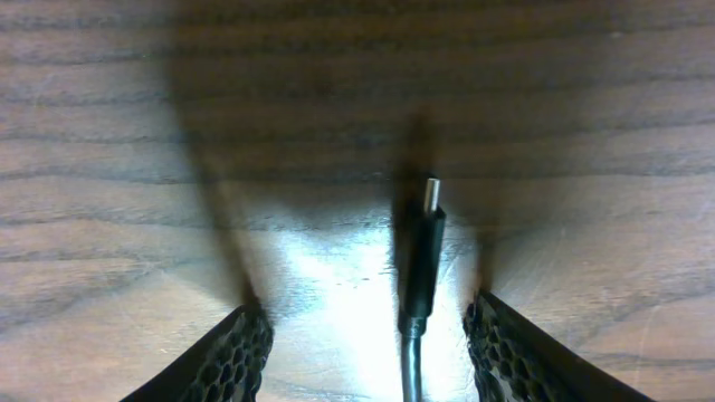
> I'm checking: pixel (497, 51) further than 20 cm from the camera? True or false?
False.
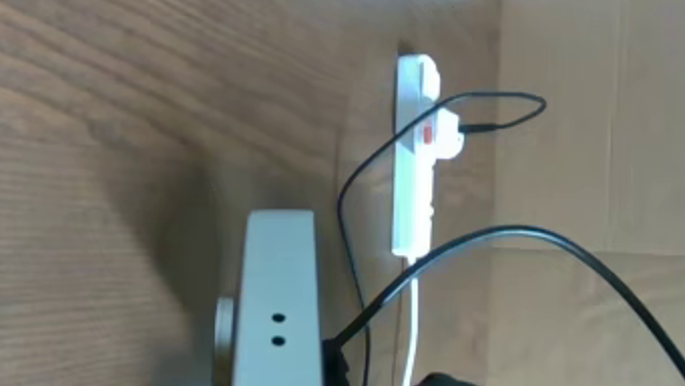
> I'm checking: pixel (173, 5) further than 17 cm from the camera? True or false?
True.
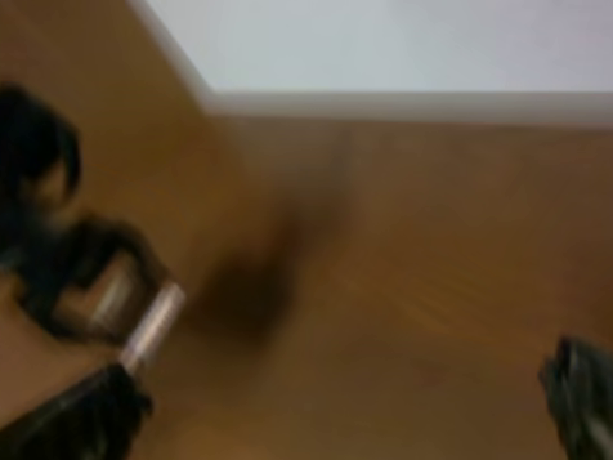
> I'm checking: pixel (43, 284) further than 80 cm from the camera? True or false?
False.
